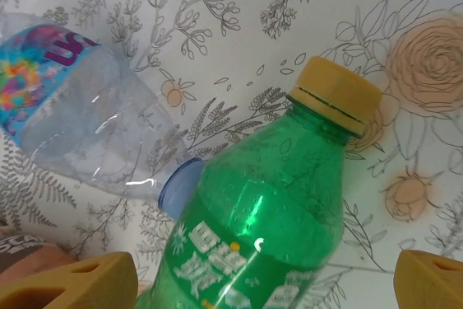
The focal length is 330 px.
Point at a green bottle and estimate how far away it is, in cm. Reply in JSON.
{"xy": [258, 229], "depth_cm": 10.4}
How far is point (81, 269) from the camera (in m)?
0.080
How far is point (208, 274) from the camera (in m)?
0.109
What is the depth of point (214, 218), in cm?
10.9
